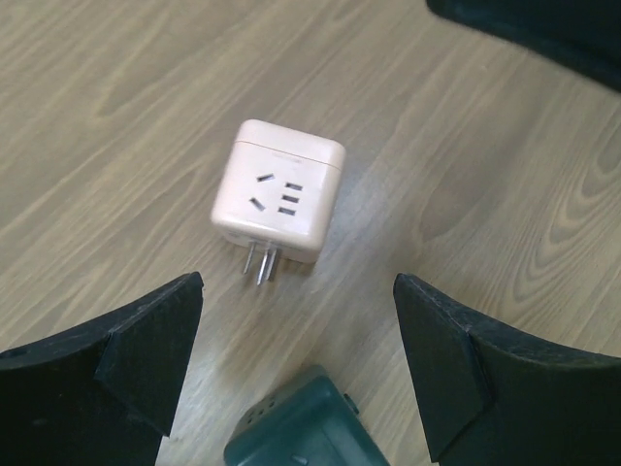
How far off is the pale pink cube plug located at (281,192) from whoever took this picture (millimetres)? No need to be exact. Roughly 182 mm.
How far away from the viewer does the surface at (256,406) sit (millimetres)? No need to be exact. About 205 mm.
The dark green cube located at (304,432) — depth (millimetres)? No need to be exact. The camera is 160 mm from the dark green cube located at (304,432).
Distance of the surface at (592,328) from the lens (millimetres)? No need to be exact. It's roughly 235 mm from the lens.
please estimate depth for the surface at (114,167)
I need it in millimetres. No need to be exact. It's roughly 238 mm from the lens.
please estimate depth for the surface at (93,212)
I need it in millimetres. No need to be exact. The depth is 231 mm.
Could you estimate how far the surface at (447,438) is from the camera (millimetres)? No need to be exact. It's 96 mm away.
Distance from the dark green cube located at (304,432) to the surface at (93,212) (millimetres)? No need to be exact. approx 179 mm
